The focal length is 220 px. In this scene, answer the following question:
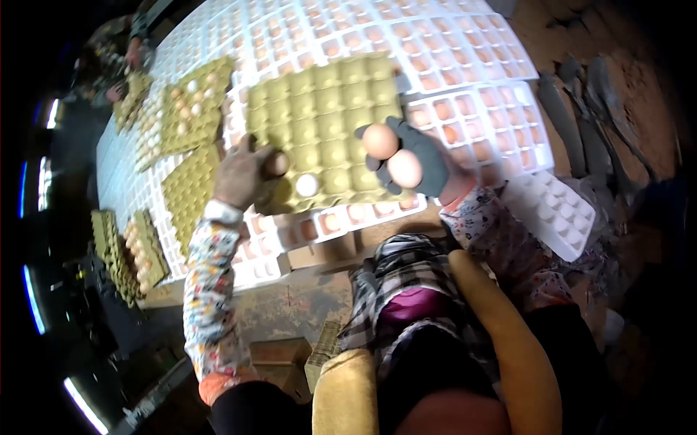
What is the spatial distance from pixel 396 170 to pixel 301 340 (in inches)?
62.89

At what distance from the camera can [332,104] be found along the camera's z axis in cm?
37.0

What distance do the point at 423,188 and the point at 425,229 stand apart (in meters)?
0.427

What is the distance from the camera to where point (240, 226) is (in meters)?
0.517

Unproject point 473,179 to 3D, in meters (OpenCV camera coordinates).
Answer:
(0.137, -0.053, 0.255)

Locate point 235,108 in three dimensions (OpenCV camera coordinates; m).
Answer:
(-0.372, -0.326, 0.502)

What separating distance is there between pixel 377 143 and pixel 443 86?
337mm

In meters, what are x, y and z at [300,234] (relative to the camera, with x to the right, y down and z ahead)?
(-0.156, 0.031, 0.521)

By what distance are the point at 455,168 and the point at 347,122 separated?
20.4 cm

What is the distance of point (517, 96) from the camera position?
39.6 centimetres

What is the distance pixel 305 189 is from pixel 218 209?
0.148m

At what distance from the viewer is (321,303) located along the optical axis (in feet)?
4.726

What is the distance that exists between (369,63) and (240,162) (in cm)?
27.3

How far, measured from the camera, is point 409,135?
0.242 meters

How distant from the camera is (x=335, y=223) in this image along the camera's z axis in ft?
1.683

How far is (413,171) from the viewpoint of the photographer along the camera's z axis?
0.848 ft

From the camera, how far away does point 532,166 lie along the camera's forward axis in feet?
1.465

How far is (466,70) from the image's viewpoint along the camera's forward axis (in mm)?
412
